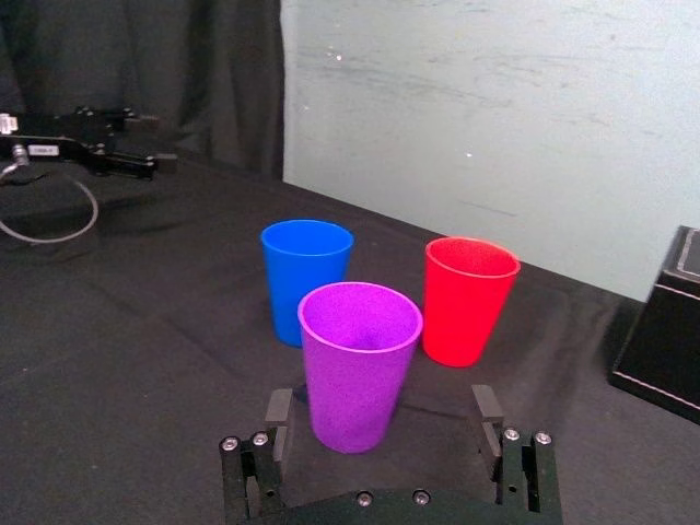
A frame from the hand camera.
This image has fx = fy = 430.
Tell me how far into the scene the spot at pixel column 680, row 50 sits, measured from the camera. No need to be exact. Answer: 57 centimetres
Estimate the camera's range to the spot at pixel column 106, row 363. No need to be exact. Answer: 29 centimetres
I'm trying to figure out if the spot at pixel column 663, row 459 or the spot at pixel column 113, row 35 is closer to the camera. Which? Answer: the spot at pixel column 663, row 459
20 centimetres: is the spot at pixel column 19, row 265 farther than that from the camera? Reply YES or NO. Answer: YES
In this photo, does the spot at pixel column 450, row 136 lie less than 200 centimetres from the point the shot was taken from? Reply YES or NO. Answer: YES
How much distance separates the camera from the spot at pixel column 187, row 33? No need to be exact. Answer: 83 centimetres
Based on this photo, what's the distance between the spot at pixel column 663, row 459 and the spot at pixel column 450, row 136? No need to be exact. Answer: 65 centimetres
